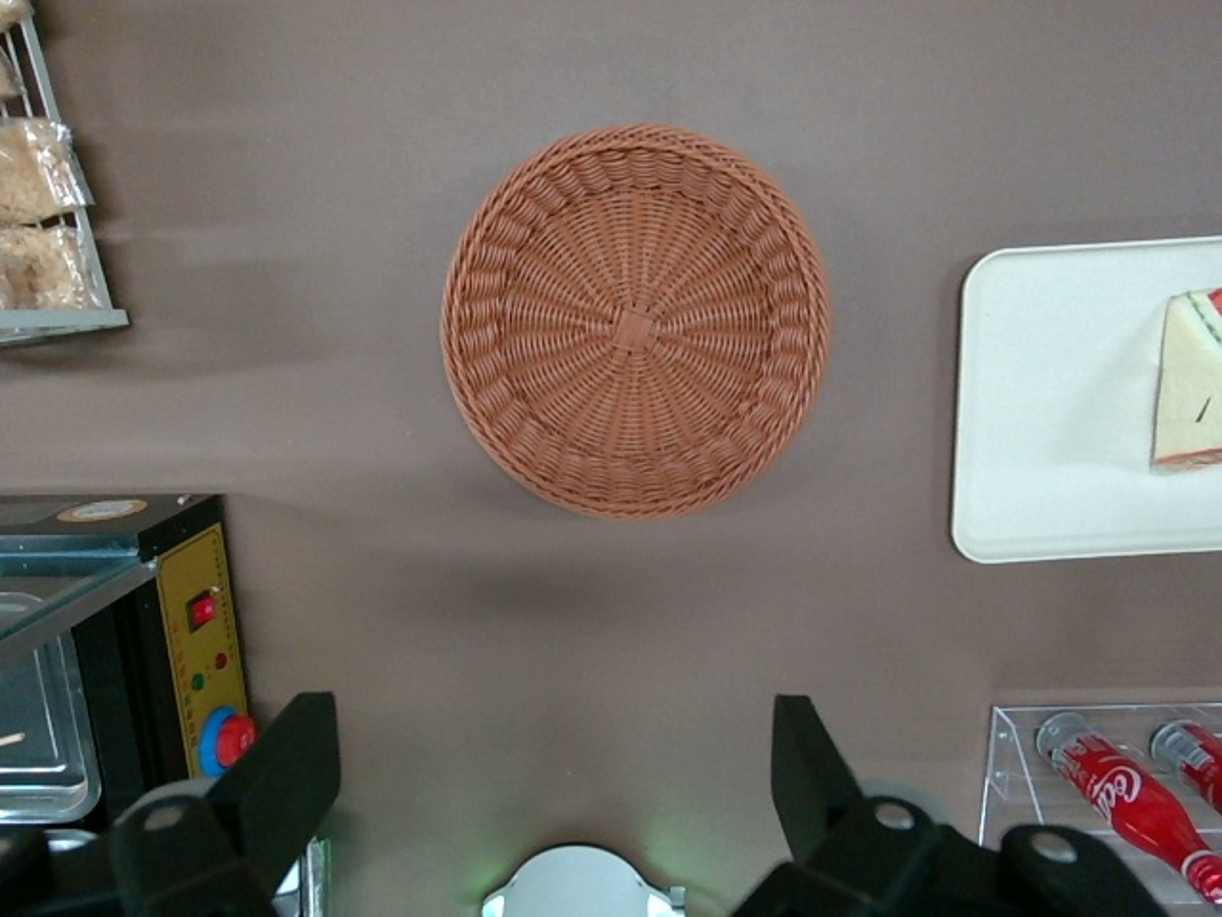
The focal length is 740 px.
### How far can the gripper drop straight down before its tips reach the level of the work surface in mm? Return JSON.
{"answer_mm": 475}

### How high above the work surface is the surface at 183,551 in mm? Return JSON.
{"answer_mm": 73}

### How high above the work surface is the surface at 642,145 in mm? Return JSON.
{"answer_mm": 54}

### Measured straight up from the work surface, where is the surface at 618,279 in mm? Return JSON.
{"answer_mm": 15}

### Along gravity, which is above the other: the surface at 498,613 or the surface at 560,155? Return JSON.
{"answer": "surface at 560,155"}

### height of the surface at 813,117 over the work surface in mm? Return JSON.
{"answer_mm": 0}

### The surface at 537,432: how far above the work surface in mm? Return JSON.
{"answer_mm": 20}

